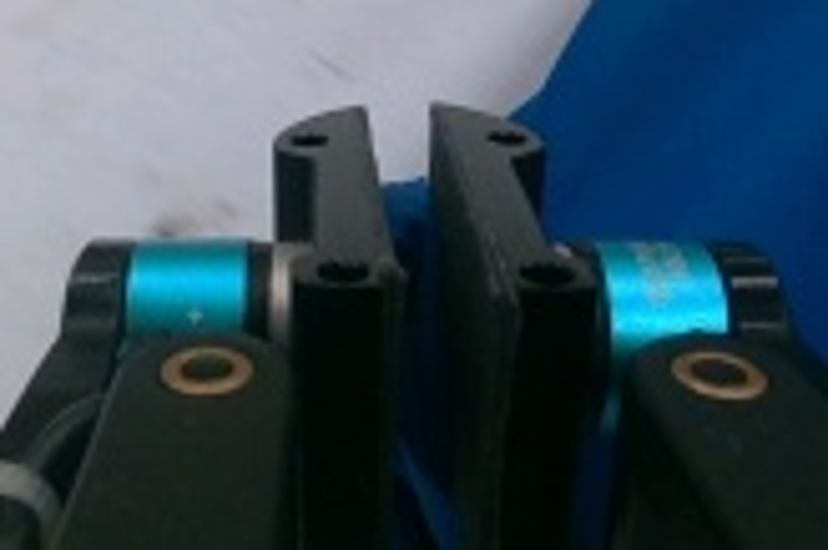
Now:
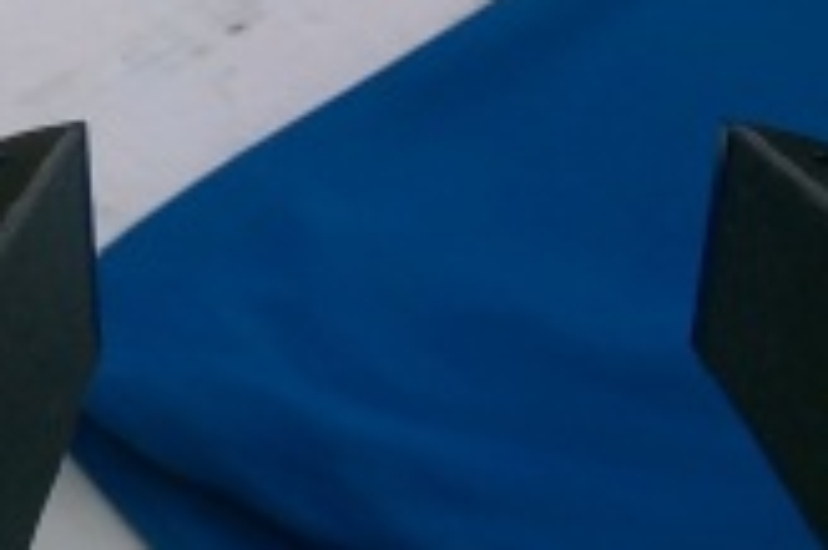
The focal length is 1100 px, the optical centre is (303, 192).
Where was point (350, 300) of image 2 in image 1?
hidden
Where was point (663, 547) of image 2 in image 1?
out of view
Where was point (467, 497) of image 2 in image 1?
out of view
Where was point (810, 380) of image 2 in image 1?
on the gripper
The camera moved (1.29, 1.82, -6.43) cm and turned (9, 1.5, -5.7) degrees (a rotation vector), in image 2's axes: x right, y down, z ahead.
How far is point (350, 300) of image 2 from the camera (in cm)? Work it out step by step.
In image 1: hidden, so can't triangulate
Depth by eye ≈ 22.0 cm
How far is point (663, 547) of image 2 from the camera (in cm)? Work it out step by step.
In image 1: out of view, so can't triangulate
Depth by eye ≈ 19.0 cm
